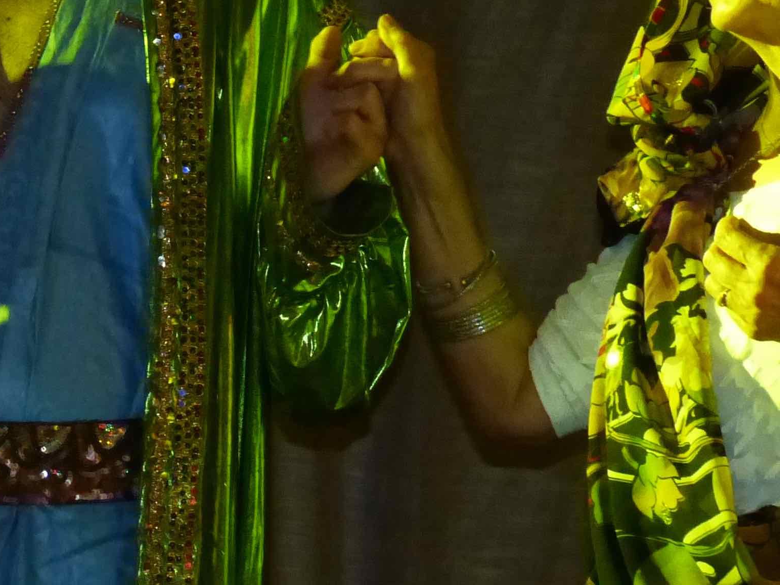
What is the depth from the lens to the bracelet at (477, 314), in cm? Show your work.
Edge pixels: (433, 340), (512, 292)
Physical size across the view ≈ 7.4 cm
Size in the image = √((512 - 433)² + (340 - 292)²) = 92 px
Focal length ≈ 7140 px
Distance = focal length · physical size / size in the image = 7140 · 7.4 / 92 = 574.3 cm
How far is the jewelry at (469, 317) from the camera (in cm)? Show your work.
Edge pixels: (434, 342), (511, 290)
Physical size across the view ≈ 7.4 cm
Size in the image = √((511 - 434)² + (342 - 290)²) = 93 px
Distance = focal length · physical size / size in the image = 7140 · 7.4 / 93 = 568.1 cm
